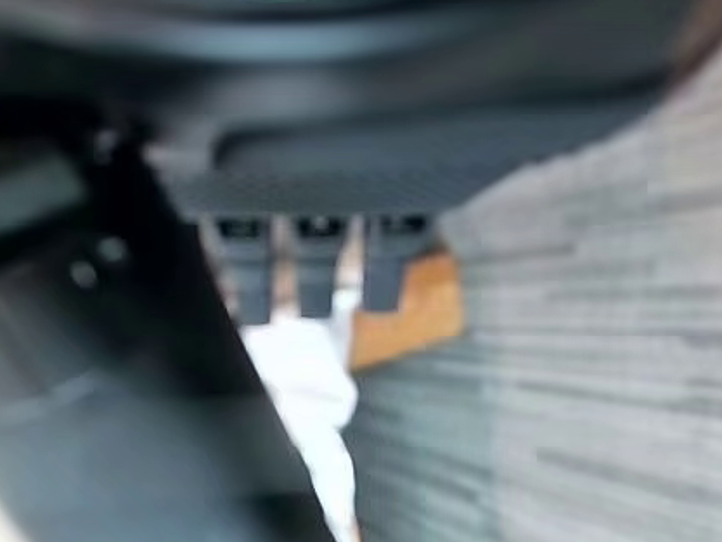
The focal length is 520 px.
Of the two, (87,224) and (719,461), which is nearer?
(87,224)

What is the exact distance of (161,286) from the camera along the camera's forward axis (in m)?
0.077

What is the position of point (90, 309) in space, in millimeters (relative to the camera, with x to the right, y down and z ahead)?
(-37, 5, 68)

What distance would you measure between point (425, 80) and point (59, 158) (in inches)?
1.77

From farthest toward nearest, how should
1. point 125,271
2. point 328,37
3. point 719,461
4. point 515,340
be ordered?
point 515,340 → point 719,461 → point 125,271 → point 328,37

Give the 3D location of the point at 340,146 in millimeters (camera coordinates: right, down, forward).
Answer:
(-3, -15, 64)

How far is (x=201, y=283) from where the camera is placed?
8.7 centimetres

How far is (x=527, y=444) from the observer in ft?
3.351

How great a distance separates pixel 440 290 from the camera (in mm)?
1034

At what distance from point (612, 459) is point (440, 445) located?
0.456 m

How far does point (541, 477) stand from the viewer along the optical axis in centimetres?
100.6

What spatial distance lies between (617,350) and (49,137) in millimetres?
893

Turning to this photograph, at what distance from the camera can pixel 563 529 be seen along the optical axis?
982mm

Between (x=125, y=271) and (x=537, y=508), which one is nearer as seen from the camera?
(x=125, y=271)

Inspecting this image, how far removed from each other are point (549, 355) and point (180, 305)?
0.944m

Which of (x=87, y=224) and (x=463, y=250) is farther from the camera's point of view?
(x=463, y=250)

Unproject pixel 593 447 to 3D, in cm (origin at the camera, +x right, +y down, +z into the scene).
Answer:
(39.0, 30.1, 89.8)

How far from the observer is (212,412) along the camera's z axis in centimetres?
8.2

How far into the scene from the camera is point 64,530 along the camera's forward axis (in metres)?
0.075

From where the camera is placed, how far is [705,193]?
2.296 feet

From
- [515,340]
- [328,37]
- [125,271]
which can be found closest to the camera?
[328,37]

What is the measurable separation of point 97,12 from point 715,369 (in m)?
0.848
